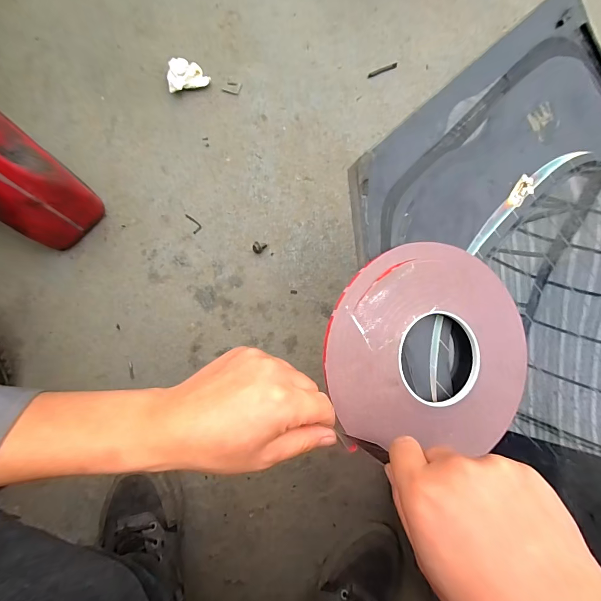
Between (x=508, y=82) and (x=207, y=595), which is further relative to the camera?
(x=207, y=595)

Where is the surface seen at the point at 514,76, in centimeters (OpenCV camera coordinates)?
(20.0, -20.9, 30.0)

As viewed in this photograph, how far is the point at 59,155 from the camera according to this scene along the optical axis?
524mm

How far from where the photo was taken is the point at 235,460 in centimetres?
20.0

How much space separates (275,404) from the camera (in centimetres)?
20.1

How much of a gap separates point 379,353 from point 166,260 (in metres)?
0.401

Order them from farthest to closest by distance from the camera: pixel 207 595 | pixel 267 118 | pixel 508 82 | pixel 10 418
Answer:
pixel 267 118, pixel 207 595, pixel 508 82, pixel 10 418

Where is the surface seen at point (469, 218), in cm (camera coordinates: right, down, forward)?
(15.8, -7.7, 30.0)

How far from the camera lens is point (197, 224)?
53.7 cm

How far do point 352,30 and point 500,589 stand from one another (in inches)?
31.05

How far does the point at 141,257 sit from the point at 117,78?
0.327 metres

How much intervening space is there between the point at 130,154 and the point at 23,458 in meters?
0.516

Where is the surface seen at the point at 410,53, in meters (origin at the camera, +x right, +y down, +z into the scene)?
(0.210, -0.469, 0.611)

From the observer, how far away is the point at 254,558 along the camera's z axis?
480mm

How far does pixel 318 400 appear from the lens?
224 millimetres

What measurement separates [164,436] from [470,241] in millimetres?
297

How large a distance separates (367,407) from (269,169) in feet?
1.480

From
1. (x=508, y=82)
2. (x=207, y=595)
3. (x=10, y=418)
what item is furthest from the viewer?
(x=207, y=595)

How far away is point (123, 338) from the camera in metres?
0.506

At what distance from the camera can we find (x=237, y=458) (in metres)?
0.200

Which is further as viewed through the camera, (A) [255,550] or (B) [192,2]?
(B) [192,2]

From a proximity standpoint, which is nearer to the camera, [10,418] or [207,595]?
[10,418]

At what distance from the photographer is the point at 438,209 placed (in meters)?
0.292
